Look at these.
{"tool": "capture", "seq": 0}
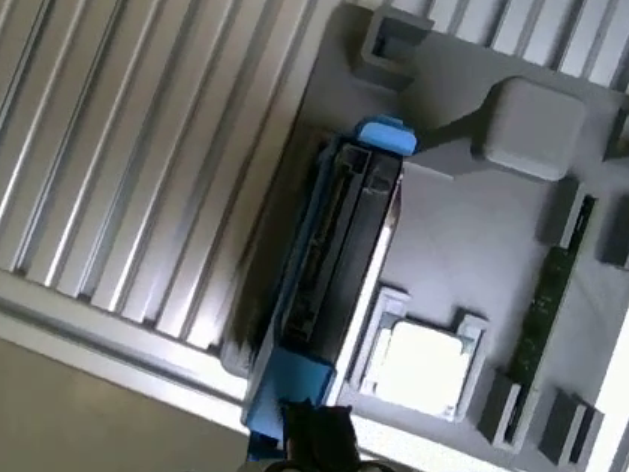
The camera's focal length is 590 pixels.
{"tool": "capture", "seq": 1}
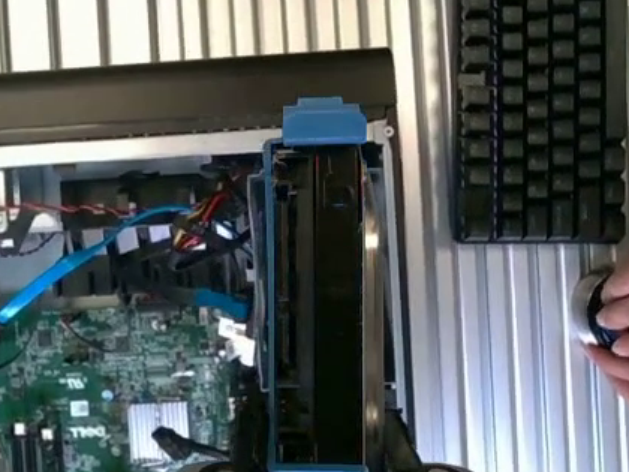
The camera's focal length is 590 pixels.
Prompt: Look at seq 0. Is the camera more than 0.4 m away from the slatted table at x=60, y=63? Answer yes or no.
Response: no

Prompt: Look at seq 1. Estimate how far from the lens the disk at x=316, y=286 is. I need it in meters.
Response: ~0.132 m

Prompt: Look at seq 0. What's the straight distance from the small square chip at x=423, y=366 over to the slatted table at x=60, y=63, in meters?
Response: ~0.262 m

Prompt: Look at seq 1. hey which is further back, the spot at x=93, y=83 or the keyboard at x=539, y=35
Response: the keyboard at x=539, y=35

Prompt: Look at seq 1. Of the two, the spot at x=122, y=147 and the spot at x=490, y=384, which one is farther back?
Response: the spot at x=490, y=384

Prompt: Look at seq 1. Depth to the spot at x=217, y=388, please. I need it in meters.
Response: ~0.446 m

